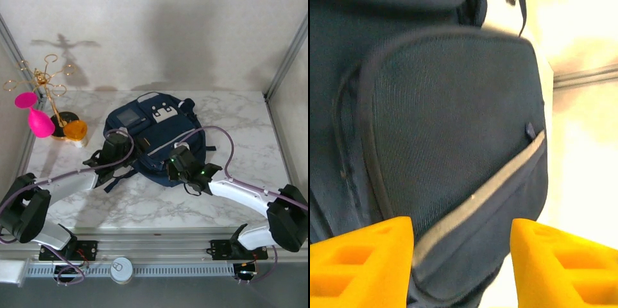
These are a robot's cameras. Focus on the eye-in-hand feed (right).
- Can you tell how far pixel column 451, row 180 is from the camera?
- Approx. 0.150 m
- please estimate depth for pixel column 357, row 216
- Approx. 0.122 m
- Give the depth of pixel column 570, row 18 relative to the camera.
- Approx. 0.529 m
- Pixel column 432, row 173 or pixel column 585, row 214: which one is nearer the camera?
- Pixel column 432, row 173
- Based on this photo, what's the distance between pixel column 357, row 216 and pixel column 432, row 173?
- Approx. 0.043 m
